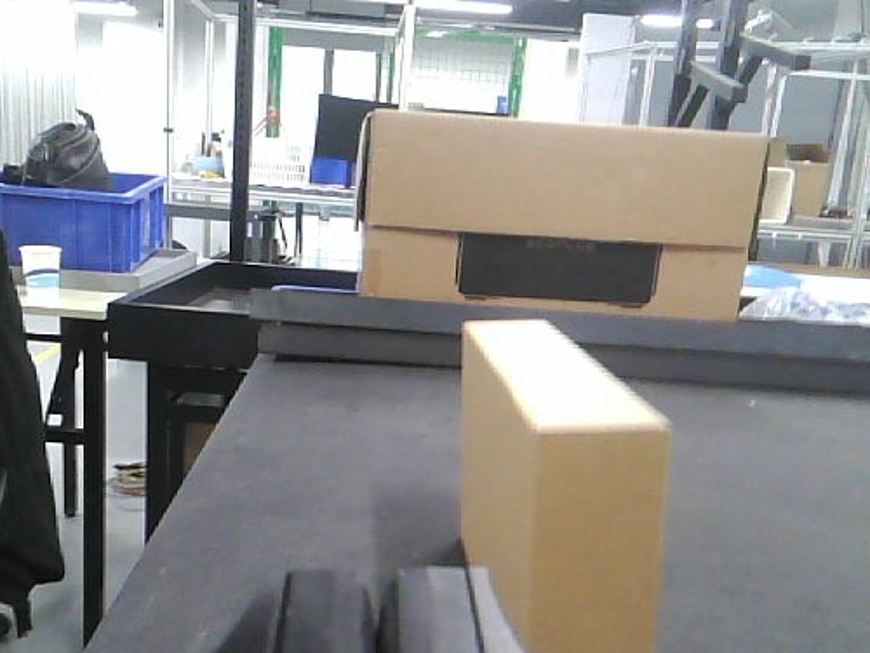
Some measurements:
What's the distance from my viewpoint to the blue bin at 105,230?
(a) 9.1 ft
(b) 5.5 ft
(b)
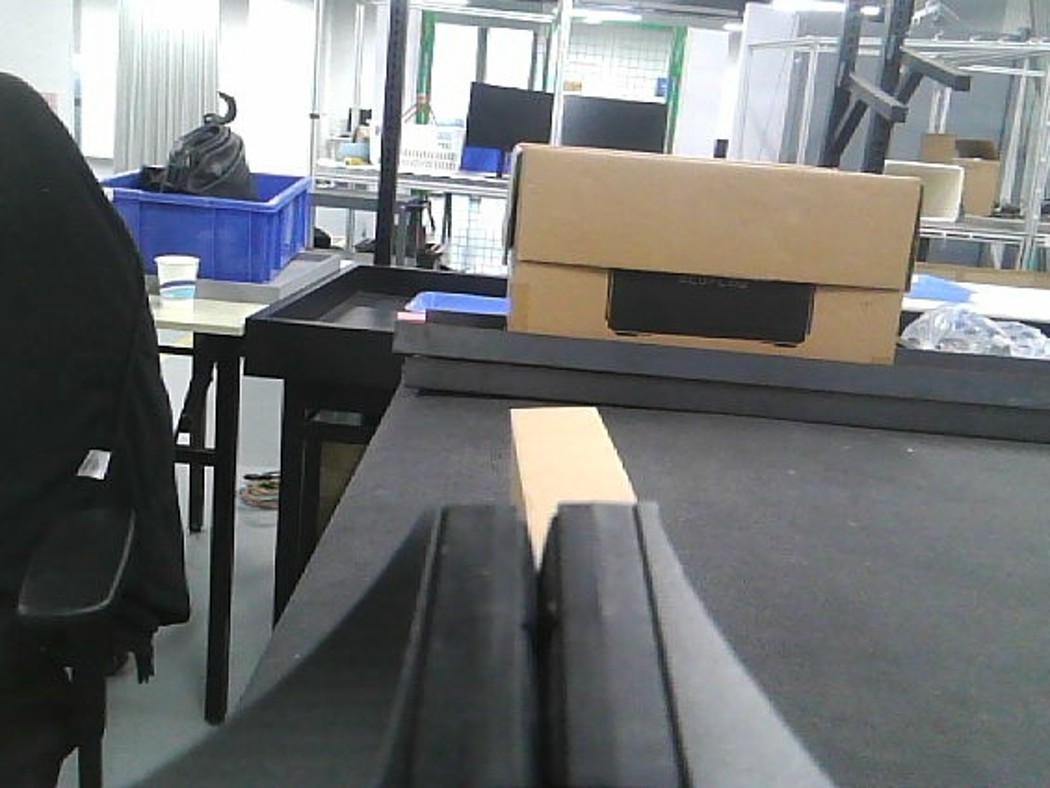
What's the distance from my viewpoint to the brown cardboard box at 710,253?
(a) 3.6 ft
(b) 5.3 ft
(a)
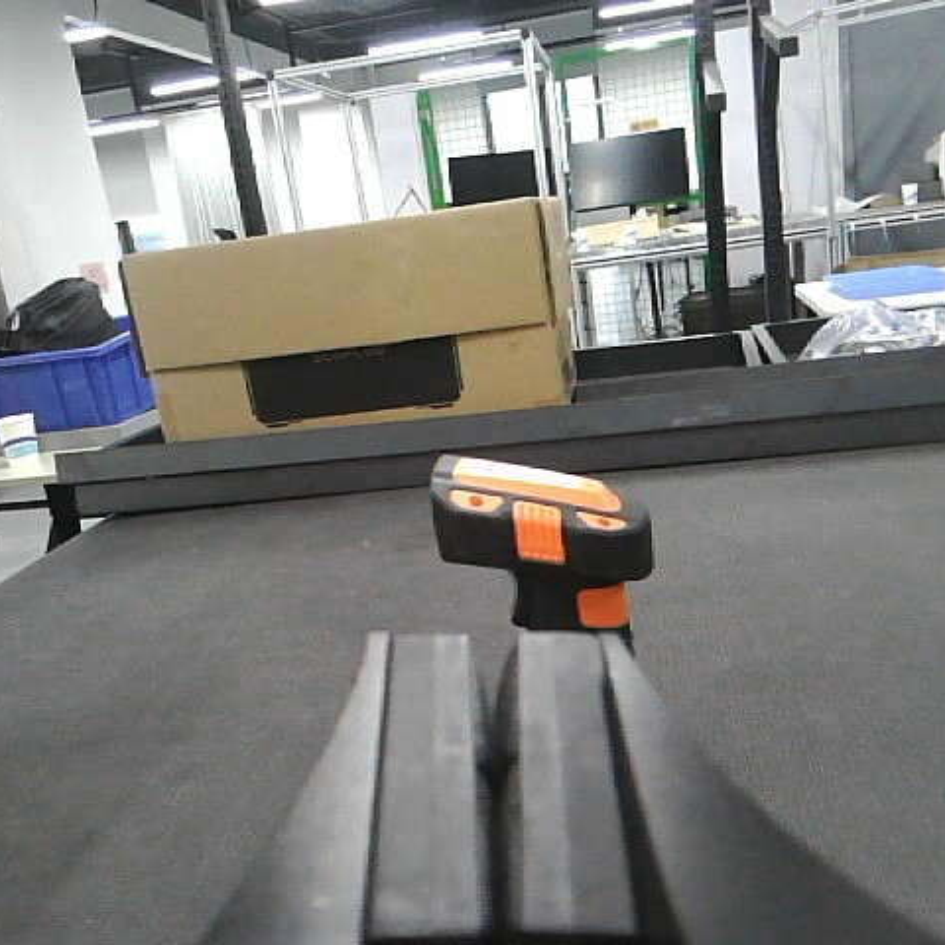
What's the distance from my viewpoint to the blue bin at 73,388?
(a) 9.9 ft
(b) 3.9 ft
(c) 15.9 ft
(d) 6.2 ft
(d)
